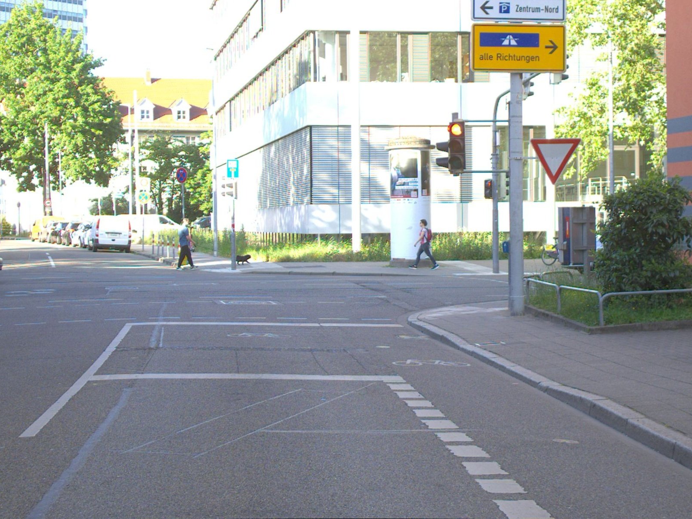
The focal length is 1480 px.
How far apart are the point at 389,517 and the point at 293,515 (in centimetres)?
51

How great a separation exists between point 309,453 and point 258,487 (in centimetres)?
133

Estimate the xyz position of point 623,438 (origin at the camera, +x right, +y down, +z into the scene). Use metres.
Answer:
(2.10, 1.35, 11.27)

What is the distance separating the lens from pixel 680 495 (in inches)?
344

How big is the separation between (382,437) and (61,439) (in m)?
2.32

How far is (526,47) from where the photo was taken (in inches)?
900

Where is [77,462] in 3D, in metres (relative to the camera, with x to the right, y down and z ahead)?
(-1.74, 1.30, 9.58)

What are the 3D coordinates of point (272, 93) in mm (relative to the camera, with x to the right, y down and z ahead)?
(-3836, -8570, 77023)

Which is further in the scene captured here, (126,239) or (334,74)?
(126,239)

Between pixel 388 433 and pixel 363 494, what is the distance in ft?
8.24

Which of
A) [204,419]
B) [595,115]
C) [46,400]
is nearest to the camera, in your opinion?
[204,419]

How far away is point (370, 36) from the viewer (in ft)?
180

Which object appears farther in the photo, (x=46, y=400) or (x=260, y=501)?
(x=46, y=400)

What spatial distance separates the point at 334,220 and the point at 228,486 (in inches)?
1973

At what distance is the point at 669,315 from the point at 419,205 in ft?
92.5

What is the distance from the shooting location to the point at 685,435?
34.9 feet

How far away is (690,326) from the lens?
1950 cm

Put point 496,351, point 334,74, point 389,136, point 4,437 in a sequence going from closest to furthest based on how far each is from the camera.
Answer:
point 4,437
point 496,351
point 389,136
point 334,74

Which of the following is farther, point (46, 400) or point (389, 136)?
point (389, 136)

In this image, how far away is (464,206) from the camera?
59.5m

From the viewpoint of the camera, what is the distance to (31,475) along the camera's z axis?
901 cm

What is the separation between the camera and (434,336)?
71.9ft

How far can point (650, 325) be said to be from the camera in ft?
64.4
